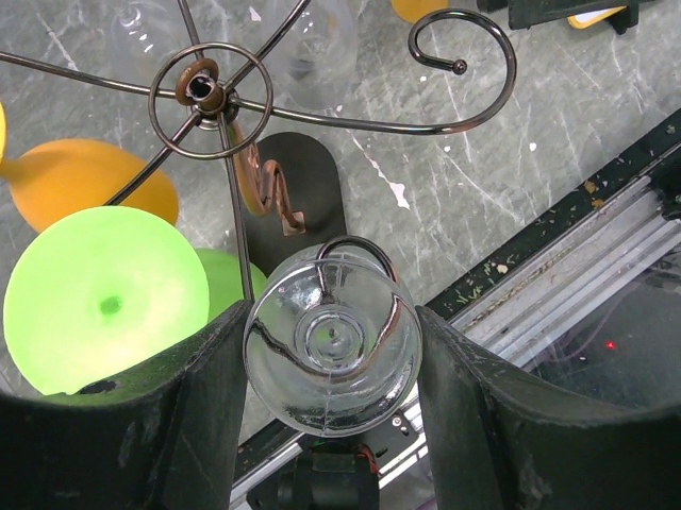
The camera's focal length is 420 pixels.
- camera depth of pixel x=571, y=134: 51 centimeters
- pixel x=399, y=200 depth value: 50 centimeters
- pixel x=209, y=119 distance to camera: 19 centimeters
